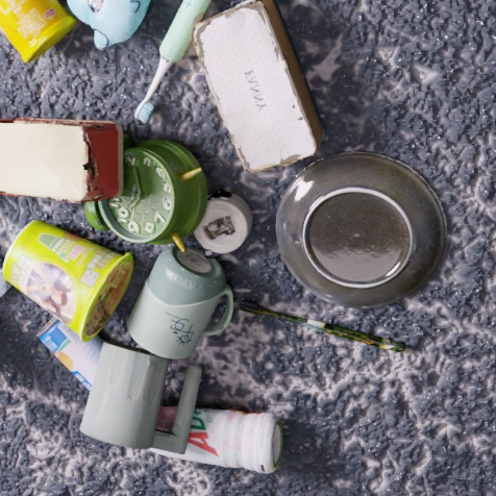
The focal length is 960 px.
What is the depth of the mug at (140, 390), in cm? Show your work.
Edges: (90, 389), (193, 414)
Physical size ≈ 12.0 cm
Size in pixels = √((193 − 90)² + (414 − 389)²) = 106 px
Depth = focal length × physical size / size in pixels = 960 × 12.0 / 106 = 108.7 cm
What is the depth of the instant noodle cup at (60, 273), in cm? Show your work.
Edges: (16, 237), (118, 305)
Physical size ≈ 13.9 cm
Size in pixels = √((118 − 16)² + (305 − 237)²) = 123 px
Depth = focal length × physical size / size in pixels = 960 × 13.9 / 123 = 108.5 cm
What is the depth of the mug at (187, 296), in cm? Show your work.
Edges: (211, 258), (161, 357)
Physical size ≈ 12.5 cm
Size in pixels = √((211 − 161)² + (357 − 258)²) = 111 px
Depth = focal length × physical size / size in pixels = 960 × 12.5 / 111 = 108.1 cm
